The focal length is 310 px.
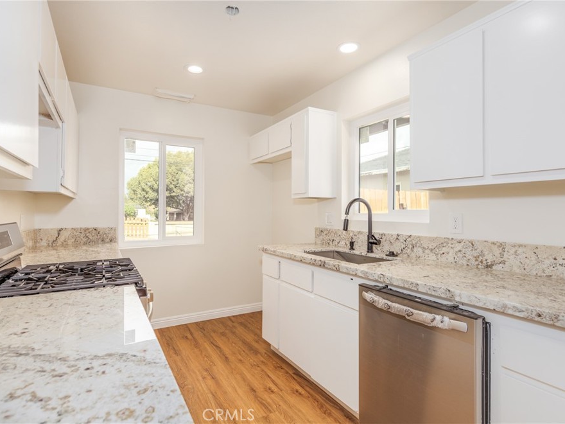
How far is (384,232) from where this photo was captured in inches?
94.2

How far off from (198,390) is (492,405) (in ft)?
5.68

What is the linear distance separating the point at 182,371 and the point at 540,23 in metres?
2.93

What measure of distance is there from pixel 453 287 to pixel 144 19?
2313 mm

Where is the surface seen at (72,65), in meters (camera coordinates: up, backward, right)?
(1.22, -2.53, -1.75)

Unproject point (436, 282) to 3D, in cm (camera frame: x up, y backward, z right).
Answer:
(-31, -140, 69)

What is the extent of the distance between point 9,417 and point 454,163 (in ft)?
6.16

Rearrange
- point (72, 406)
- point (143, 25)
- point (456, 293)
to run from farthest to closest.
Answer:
point (143, 25)
point (456, 293)
point (72, 406)

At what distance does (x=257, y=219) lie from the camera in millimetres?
3873

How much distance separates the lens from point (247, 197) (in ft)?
12.5

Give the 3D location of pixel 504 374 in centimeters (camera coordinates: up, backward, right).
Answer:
(-58, -113, 80)

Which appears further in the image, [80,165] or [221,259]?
[221,259]

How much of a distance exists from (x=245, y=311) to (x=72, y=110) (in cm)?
271

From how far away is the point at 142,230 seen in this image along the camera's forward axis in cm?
331

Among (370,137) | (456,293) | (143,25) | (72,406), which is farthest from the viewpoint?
(370,137)

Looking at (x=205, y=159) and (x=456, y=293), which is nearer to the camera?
(x=456, y=293)

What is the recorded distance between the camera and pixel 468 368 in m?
1.19

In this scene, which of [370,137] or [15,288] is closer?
[15,288]

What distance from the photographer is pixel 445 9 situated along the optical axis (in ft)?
6.25

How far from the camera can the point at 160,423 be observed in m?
0.43

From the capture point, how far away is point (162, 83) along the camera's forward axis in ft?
9.62

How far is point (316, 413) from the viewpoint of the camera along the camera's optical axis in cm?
189

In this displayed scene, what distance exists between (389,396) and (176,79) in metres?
2.93
